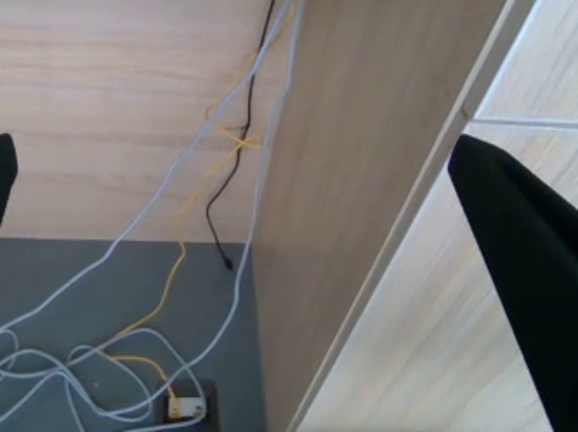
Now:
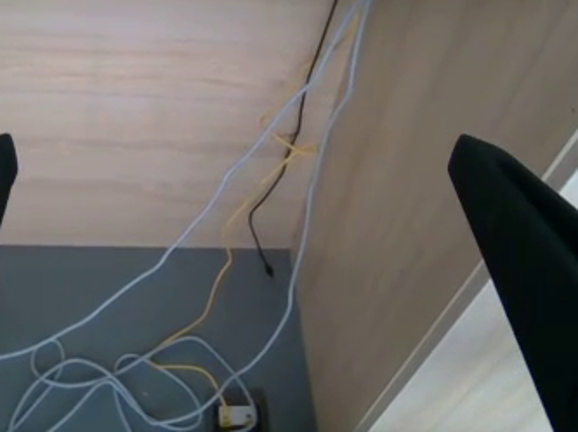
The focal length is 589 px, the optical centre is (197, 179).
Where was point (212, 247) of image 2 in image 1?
[164, 240]
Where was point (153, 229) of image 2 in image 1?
[112, 222]
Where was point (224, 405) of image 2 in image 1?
[173, 396]
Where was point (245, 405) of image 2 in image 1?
[195, 396]
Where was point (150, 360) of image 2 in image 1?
[102, 351]
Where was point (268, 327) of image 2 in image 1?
[223, 320]
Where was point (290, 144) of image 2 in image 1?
[238, 137]
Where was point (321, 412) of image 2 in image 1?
[270, 404]
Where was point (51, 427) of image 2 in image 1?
[1, 416]
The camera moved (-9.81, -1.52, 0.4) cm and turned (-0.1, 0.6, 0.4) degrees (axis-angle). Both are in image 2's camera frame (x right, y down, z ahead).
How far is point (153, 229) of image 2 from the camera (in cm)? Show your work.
Same point in image 1: (112, 222)
Lens distortion: small
Without the rotation = (112, 222) rotated by (0.1, -0.6, -0.4) degrees = (106, 222)
Disparity in x = 106 - 153 = -47 px
Pixels from centre = 106 - 197 = -91 px
Depth = (focal length * move right - pixels from centre * move ahead) / disparity = (589 * (-9.81) - (-91) * 0.4) / (-47) = (-5778.09 - (-36.4)) / (-47) = -5741.69 / (-47) = 122.2 cm
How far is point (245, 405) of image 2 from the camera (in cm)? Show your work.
Same point in image 1: (195, 396)
Lens distortion: small
Without the rotation = (195, 396) rotated by (0.1, -0.6, -0.4) degrees = (190, 395)
Disparity in x = 190 - 245 = -55 px
Pixels from centre = 190 - 197 = -7 px
Depth = (focal length * move right - pixels from centre * move ahead) / disparity = (589 * (-9.81) - (-7) * 0.4) / (-55) = (-5778.09 - (-2.8)) / (-55) = -5775.29 / (-55) = 105.0 cm
